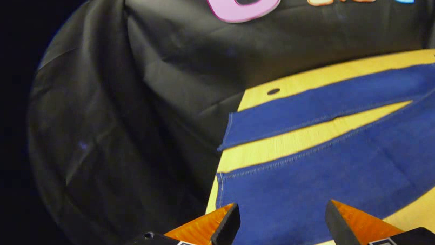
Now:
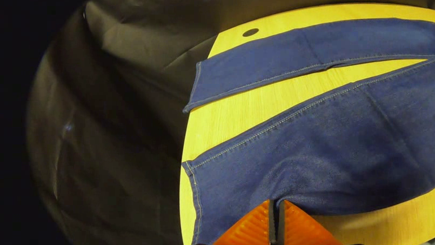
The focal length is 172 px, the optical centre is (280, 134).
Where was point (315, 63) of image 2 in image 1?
[324, 115]
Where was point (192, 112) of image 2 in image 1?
[224, 151]
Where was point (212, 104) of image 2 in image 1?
[242, 145]
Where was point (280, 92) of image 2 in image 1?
[298, 137]
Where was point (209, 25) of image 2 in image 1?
[238, 82]
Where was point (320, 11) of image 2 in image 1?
[330, 71]
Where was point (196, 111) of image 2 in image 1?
[228, 151]
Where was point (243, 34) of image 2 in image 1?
[267, 93]
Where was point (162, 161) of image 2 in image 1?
[184, 196]
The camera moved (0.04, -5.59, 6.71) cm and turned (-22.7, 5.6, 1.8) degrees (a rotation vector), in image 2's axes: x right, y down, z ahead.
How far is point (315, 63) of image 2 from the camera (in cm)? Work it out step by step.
Match in image 1: (324, 115)
Lens distortion: too large to triangulate
Depth ~ 26.3 cm
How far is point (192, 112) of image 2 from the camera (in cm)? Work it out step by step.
Match in image 1: (224, 151)
Lens distortion: too large to triangulate
Depth ~ 30.4 cm
